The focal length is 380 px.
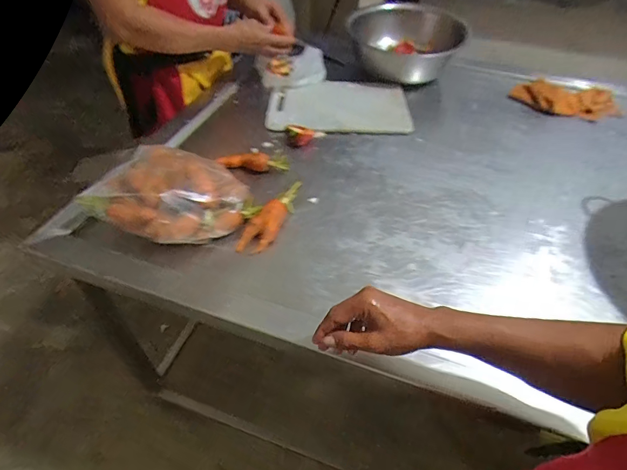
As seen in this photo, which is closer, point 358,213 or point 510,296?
point 510,296

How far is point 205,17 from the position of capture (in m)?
0.832

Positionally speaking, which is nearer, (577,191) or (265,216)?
(265,216)

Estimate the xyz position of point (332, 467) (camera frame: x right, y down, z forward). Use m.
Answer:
(0.049, 0.610, 0.993)

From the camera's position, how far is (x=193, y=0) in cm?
82.1

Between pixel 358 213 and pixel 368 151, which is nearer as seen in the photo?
pixel 358 213

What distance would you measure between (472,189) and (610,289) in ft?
0.906

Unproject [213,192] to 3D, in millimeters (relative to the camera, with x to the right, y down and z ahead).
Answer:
(-163, -70, 619)

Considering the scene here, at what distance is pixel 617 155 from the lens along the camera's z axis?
32.30 inches

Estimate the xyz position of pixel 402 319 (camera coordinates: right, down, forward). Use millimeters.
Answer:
(96, 92, 408)

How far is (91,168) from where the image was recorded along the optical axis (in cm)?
183.2

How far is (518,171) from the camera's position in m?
0.775

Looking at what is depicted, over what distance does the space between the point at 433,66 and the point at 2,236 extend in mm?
1794

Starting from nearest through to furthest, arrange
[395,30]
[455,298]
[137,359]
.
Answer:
[455,298] < [137,359] < [395,30]

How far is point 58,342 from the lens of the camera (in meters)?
1.174

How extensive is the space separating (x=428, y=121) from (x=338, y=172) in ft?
1.551

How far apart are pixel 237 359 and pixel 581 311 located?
74.9cm

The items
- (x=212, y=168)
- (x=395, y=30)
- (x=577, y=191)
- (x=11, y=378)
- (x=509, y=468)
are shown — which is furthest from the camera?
(x=395, y=30)

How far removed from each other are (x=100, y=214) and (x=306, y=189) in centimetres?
35.5

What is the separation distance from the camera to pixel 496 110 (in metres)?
0.932

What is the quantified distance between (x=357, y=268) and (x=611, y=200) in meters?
0.527

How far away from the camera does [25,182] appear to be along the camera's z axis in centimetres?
153.9

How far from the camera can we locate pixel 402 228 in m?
0.674
